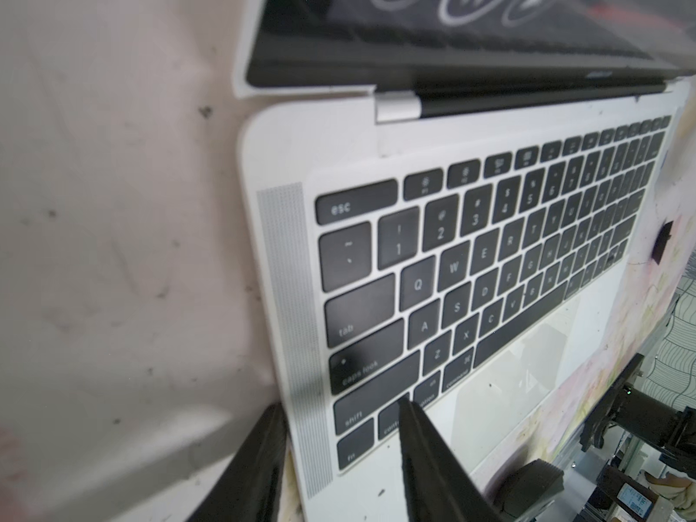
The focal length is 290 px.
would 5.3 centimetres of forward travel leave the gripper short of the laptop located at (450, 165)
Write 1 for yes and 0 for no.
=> 0
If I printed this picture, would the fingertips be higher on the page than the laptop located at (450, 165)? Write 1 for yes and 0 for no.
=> 0
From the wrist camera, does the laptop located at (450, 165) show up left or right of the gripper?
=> right
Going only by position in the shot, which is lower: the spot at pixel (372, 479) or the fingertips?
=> the spot at pixel (372, 479)
